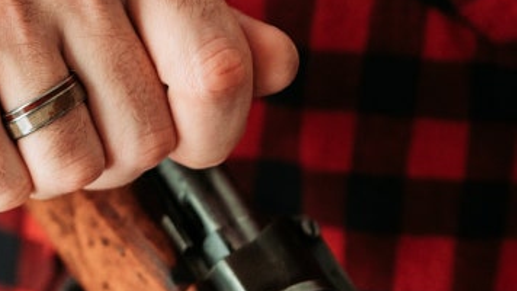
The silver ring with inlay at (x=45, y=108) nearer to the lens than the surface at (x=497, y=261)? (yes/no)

yes

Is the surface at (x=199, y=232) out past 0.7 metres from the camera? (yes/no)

no

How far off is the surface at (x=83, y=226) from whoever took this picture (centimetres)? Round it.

41 centimetres

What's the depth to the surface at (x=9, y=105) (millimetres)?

376 millimetres

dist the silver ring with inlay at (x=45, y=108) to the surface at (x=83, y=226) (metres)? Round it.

0.05 metres

